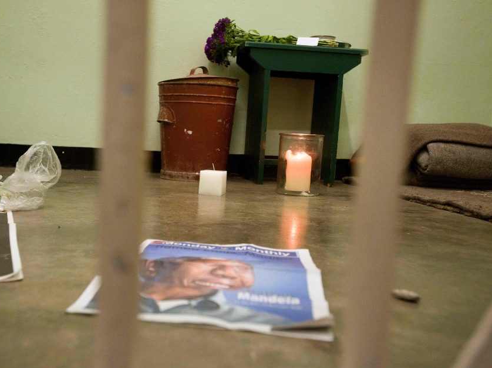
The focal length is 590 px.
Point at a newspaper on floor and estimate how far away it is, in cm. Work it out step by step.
Pixel: (228, 289)
Edges: (94, 277), (327, 303)
Apparent span = √((327 − 94)² + (303 − 277)²) = 234 px
Physical span ≈ 37.6 cm
Distance = focal length × physical span / apparent span = 590 × 37.6 / 234 = 94.8 cm
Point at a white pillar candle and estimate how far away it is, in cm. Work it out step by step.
Pixel: (297, 171)
Edges: (297, 191), (298, 152)
Apparent span = √((298 − 297)² + (191 − 152)²) = 39 px
Physical span ≈ 11.5 cm
Distance = focal length × physical span / apparent span = 590 × 11.5 / 39 = 174.0 cm
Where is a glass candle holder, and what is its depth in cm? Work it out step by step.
Pixel: (299, 164)
Edges: (297, 196), (302, 134)
Apparent span = √((302 − 297)² + (196 − 134)²) = 62 px
Physical span ≈ 18.5 cm
Distance = focal length × physical span / apparent span = 590 × 18.5 / 62 = 176.0 cm
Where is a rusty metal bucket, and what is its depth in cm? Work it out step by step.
Pixel: (196, 123)
Edges: (184, 180), (205, 67)
Apparent span = √((205 − 184)² + (180 − 67)²) = 115 px
Physical span ≈ 38.9 cm
Distance = focal length × physical span / apparent span = 590 × 38.9 / 115 = 199.6 cm
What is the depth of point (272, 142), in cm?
224.7
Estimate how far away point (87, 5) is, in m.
2.109
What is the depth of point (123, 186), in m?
0.652
